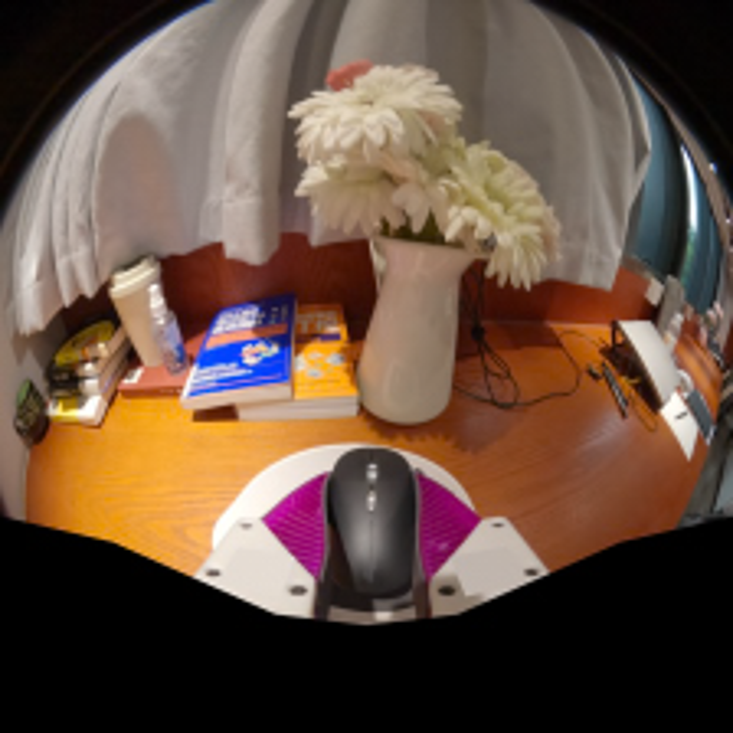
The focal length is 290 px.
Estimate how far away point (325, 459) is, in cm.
30.1
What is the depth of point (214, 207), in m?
0.320
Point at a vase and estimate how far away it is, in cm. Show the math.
Pixel: (407, 355)
Edge pixels: (371, 327), (452, 340)
Size in pixels = sqrt((452 - 371)^2 + (340 - 327)^2) = 82 px
Physical size: about 9.0 cm
Depth = focal length * physical size / size in pixels = 290 * 9.0 / 82 = 31.8 cm
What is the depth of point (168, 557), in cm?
18.1
